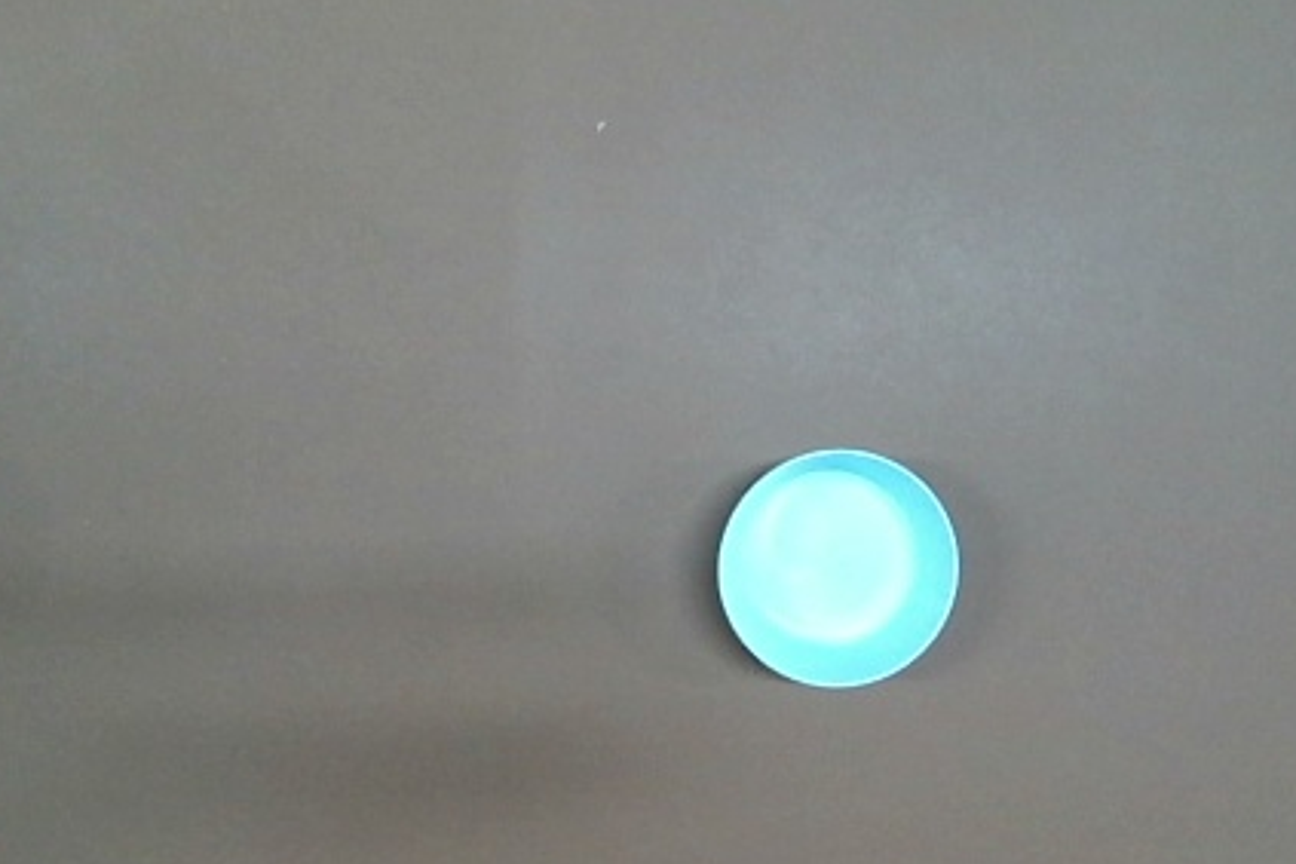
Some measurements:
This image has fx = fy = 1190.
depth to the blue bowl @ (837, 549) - 25 inches.
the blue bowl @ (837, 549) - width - 5 inches.
